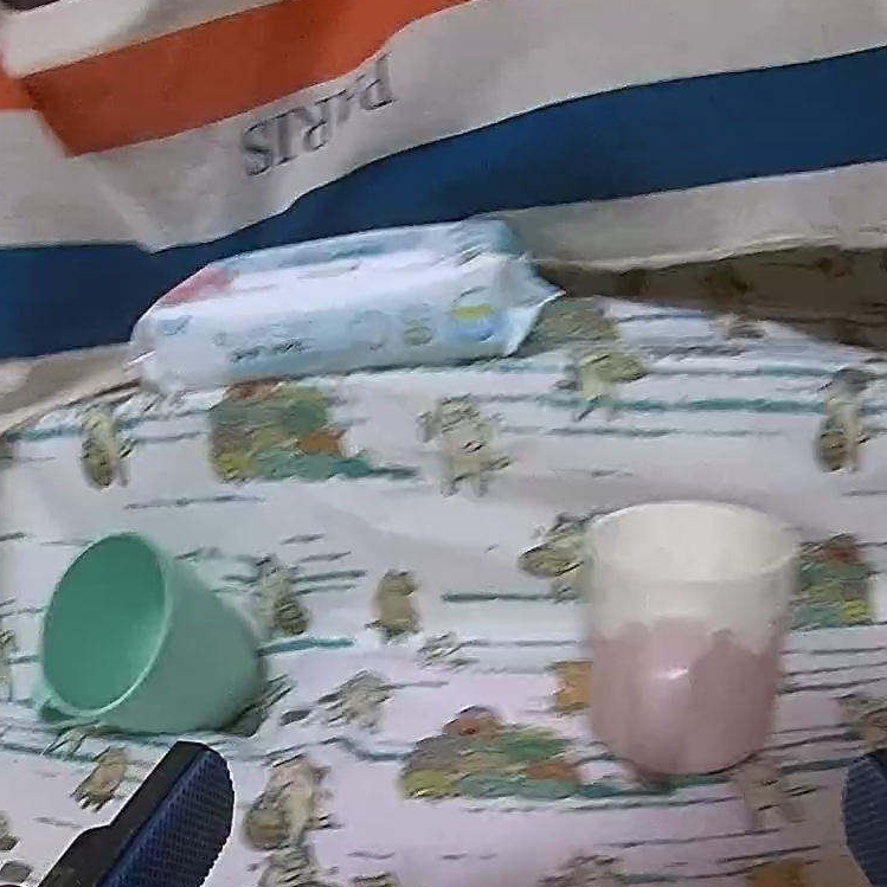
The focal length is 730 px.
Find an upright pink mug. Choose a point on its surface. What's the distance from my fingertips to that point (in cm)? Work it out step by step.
Where the fingertips would meet: at (531, 729), depth ≈ 13.1 cm
Upright pink mug: at (685, 647), depth ≈ 25.2 cm
Forward = object depth − fingertip depth = 25.2 − 13.1 = 12.1 cm
Right of the fingertips ≈ 5.4 cm
Down from the fingertips ≈ 0.3 cm
Distance = √(forward² + right² + down²) = √(12.1² + 5.4² + 0.3²) = 13.3 cm
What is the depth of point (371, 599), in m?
0.38
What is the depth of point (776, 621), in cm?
25.9
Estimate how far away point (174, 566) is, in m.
0.31
